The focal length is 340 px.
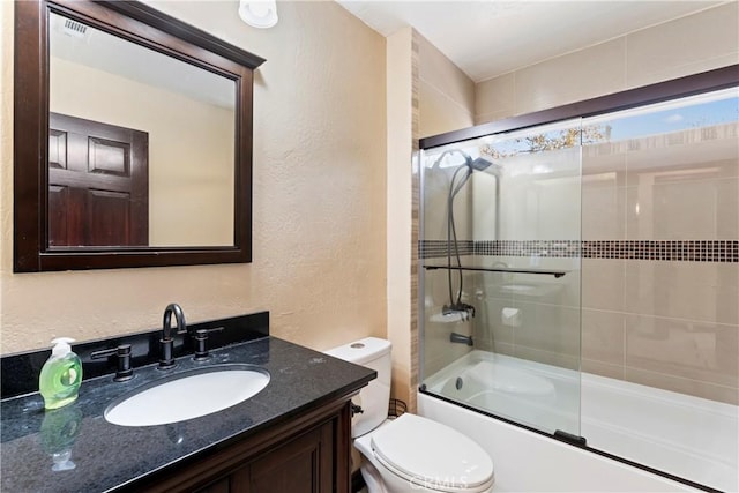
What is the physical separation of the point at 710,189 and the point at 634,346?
3.11 ft

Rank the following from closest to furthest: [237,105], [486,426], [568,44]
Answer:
[237,105], [486,426], [568,44]

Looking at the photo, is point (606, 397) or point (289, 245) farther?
point (606, 397)

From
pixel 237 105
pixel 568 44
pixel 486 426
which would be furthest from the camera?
pixel 568 44

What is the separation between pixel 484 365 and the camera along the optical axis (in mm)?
2283

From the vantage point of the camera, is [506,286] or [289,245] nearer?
[289,245]

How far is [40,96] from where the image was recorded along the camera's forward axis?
2.91ft

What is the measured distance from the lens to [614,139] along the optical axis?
2070 millimetres

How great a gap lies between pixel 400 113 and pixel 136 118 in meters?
1.31

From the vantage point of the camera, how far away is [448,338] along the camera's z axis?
2.24 metres

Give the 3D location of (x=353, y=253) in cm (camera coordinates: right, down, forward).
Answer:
(-8, 4, 177)

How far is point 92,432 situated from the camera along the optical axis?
682 millimetres

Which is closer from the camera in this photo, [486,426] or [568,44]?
[486,426]

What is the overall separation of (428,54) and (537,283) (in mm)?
1561

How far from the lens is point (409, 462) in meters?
1.29

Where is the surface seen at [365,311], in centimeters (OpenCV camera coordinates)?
(-2, 35, 184)

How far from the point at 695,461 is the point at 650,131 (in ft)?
5.60

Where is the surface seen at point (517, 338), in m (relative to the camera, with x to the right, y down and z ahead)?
(0.99, 0.62, 2.30)

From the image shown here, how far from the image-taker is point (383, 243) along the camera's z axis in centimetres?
197

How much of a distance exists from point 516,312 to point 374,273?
3.48 feet

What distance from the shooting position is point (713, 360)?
71.6 inches

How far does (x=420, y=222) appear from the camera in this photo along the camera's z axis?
201 cm

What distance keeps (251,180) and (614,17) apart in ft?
7.01
